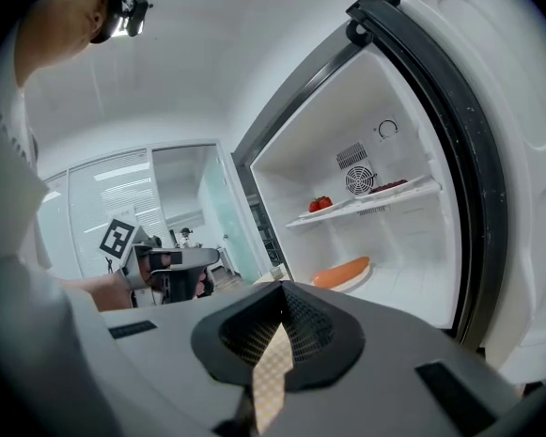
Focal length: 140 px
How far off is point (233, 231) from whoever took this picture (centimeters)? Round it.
It's 207 centimeters away.
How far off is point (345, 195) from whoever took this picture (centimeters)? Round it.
It's 37 centimeters away.
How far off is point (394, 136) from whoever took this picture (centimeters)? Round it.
It's 22 centimeters away.
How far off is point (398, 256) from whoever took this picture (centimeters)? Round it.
It's 29 centimeters away.
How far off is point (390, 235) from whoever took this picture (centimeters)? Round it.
It's 30 centimeters away.
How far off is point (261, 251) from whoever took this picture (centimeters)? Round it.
It's 181 centimeters away.
